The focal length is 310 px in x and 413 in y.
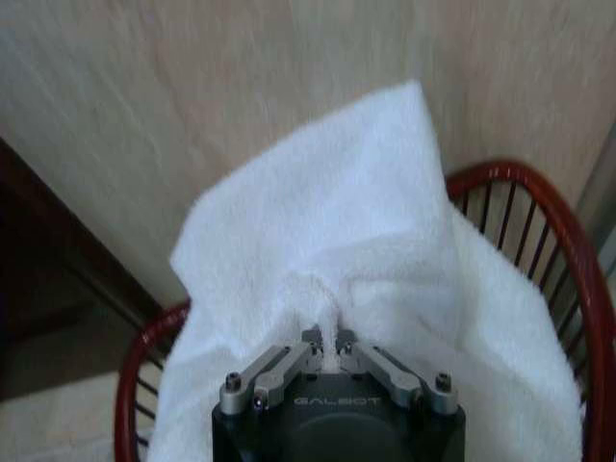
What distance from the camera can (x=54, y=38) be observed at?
197 mm

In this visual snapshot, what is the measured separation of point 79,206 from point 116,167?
0.059 meters

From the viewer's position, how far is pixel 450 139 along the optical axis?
0.859 ft

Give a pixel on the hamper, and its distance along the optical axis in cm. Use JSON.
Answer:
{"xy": [568, 240], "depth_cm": 22.7}

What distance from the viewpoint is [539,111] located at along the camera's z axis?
247 mm

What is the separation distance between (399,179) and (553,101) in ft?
0.449

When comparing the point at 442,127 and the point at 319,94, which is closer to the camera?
the point at 319,94

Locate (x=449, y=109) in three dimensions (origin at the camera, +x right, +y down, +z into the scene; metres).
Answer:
(0.107, -0.075, 0.244)

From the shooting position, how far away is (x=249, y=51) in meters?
0.207

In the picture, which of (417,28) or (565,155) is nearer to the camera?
(417,28)

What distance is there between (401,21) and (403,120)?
4.9 cm

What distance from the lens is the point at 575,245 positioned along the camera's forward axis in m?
0.222

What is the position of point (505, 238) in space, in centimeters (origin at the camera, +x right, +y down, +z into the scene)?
(20.2, 0.1, 32.5)

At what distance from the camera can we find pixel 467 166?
276 mm

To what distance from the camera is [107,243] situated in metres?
0.314

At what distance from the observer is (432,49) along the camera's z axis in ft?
0.704

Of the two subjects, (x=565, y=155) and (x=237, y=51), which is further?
(x=565, y=155)

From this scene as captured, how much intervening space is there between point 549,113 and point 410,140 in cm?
12.3

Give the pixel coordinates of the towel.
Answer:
(385, 261)
